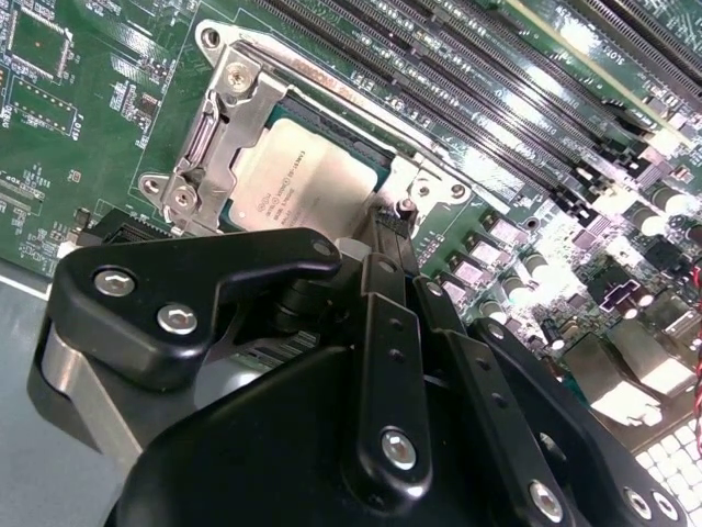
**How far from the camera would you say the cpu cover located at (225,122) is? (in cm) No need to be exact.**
14 cm

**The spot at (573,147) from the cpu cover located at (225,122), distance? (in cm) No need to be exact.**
11 cm

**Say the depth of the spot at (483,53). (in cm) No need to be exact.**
13 cm

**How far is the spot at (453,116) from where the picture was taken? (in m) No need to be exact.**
0.14 m

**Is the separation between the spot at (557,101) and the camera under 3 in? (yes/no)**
No

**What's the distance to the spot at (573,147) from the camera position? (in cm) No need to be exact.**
14 cm

